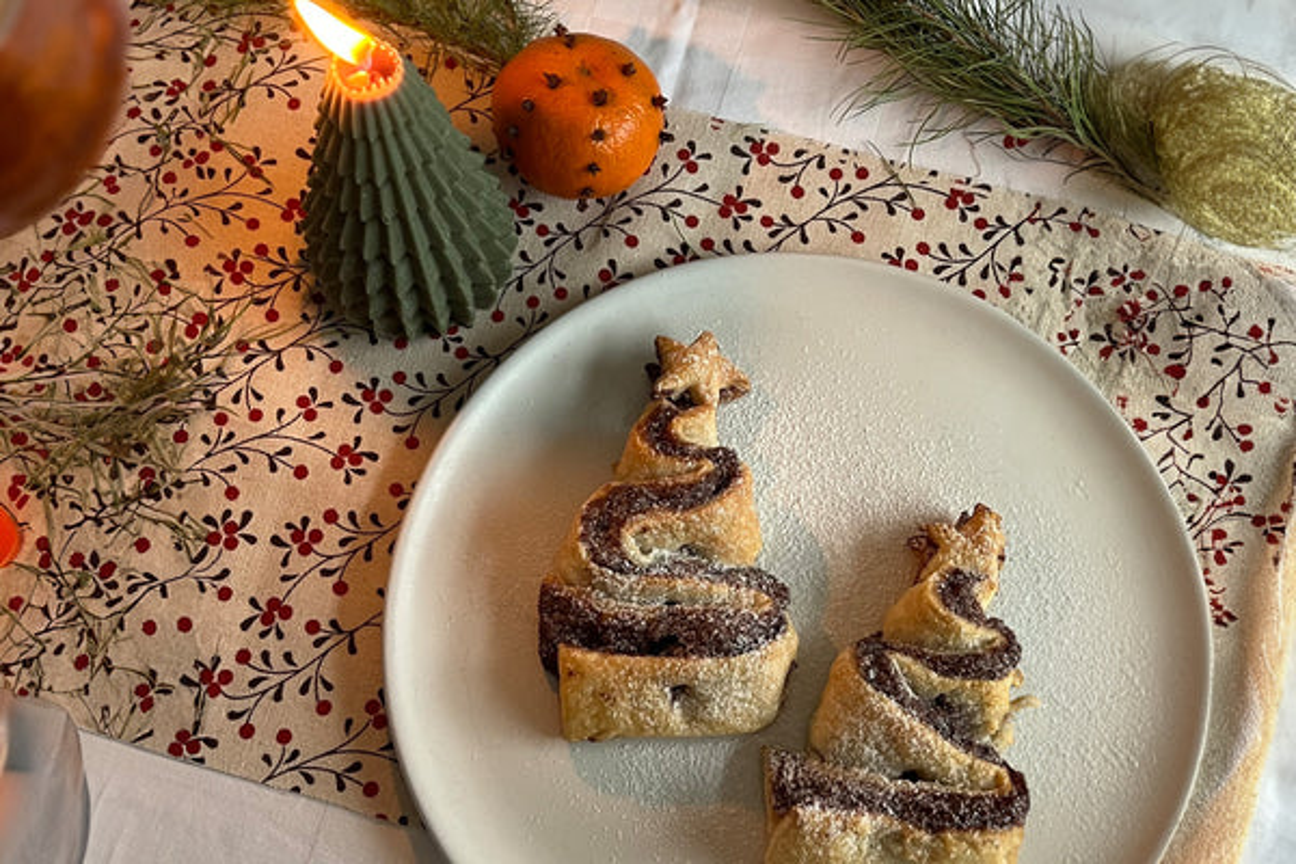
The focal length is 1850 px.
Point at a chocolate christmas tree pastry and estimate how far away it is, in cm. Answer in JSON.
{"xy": [670, 575], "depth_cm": 60.9}
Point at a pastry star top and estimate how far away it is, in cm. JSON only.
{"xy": [696, 372], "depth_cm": 63.4}
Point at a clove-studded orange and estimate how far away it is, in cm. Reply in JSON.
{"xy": [577, 115], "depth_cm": 64.7}
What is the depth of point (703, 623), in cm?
60.0
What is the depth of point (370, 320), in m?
0.662
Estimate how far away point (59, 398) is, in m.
0.667
